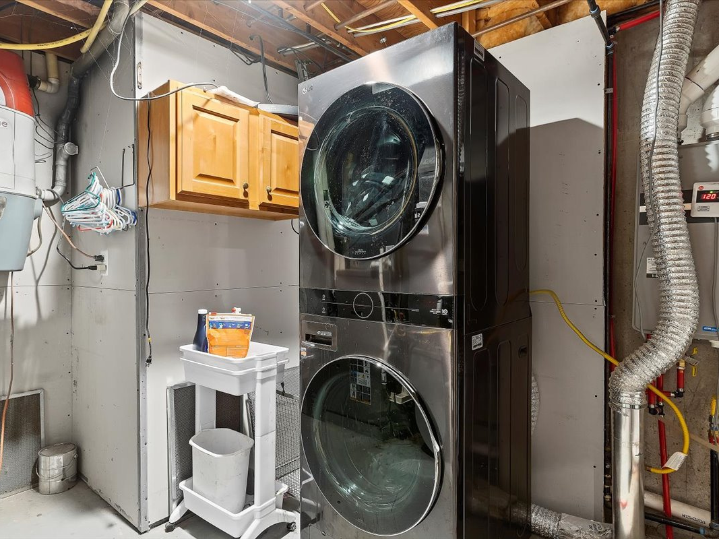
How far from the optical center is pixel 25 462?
255 cm

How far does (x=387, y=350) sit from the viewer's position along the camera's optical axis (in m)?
1.48

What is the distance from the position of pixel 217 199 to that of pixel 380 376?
1274 millimetres

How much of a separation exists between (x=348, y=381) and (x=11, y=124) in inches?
82.9

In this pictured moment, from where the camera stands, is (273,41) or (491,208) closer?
(491,208)

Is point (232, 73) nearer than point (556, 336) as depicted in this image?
No

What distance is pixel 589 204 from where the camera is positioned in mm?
1986

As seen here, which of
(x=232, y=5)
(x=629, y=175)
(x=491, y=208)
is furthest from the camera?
(x=232, y=5)

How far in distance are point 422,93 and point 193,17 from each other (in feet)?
5.25

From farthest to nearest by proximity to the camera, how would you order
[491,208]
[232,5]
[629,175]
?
[232,5], [629,175], [491,208]

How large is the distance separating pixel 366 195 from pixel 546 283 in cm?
108

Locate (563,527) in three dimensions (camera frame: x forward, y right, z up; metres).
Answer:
(1.86, 0.87, -1.10)

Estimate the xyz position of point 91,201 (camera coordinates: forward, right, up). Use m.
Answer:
(2.07, -1.31, 0.33)

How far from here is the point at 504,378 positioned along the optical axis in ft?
5.34

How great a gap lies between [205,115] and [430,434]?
1.78 m

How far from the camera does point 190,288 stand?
243cm

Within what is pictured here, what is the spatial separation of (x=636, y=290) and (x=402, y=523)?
4.46ft

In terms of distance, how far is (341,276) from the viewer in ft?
5.25

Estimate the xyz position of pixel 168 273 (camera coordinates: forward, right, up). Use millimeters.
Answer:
(2324, -1042, -24)

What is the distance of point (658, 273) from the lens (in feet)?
5.50

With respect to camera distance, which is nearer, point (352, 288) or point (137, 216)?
point (352, 288)

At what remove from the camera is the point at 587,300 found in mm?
1982

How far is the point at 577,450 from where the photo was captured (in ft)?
6.60
